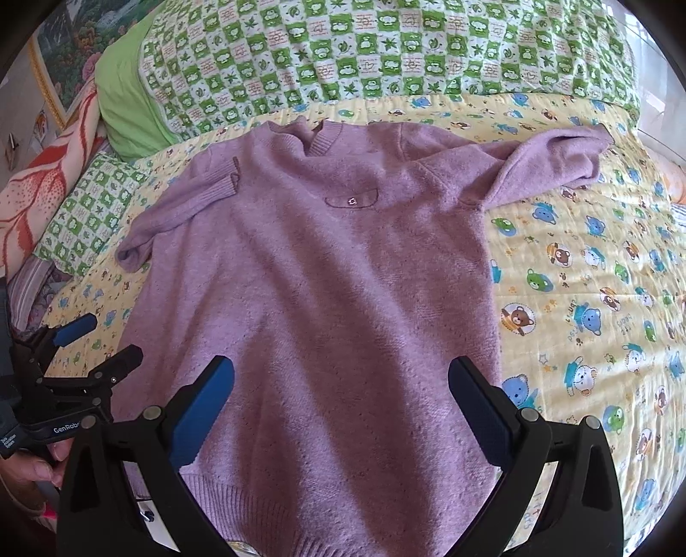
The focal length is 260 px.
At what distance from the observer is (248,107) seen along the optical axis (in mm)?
443

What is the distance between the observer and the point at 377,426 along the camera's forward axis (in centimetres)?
16.5

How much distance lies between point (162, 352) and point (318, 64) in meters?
0.509

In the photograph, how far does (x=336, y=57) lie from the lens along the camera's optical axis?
1.109ft

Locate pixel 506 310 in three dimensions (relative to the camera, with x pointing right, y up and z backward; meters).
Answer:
(0.141, -0.023, -0.192)

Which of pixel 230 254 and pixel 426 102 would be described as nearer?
pixel 230 254

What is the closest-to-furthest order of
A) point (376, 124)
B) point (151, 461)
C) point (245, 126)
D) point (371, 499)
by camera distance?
point (151, 461) → point (371, 499) → point (376, 124) → point (245, 126)

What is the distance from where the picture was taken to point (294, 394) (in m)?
0.195

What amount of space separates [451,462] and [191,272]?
325 millimetres

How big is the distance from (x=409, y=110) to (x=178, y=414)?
0.481 m

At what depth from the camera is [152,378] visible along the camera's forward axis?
0.224 metres

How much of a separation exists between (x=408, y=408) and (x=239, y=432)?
13.9 cm

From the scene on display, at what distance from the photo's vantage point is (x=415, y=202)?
268mm

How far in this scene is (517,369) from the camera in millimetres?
162

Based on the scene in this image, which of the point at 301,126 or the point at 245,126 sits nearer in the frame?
the point at 301,126

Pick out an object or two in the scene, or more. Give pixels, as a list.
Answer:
- yellow cartoon-print sheet (579, 279)
- red patterned blanket (39, 189)

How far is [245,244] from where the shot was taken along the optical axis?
28.8 cm

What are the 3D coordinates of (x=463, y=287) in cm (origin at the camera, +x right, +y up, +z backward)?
(10.4, -0.4, -20.8)
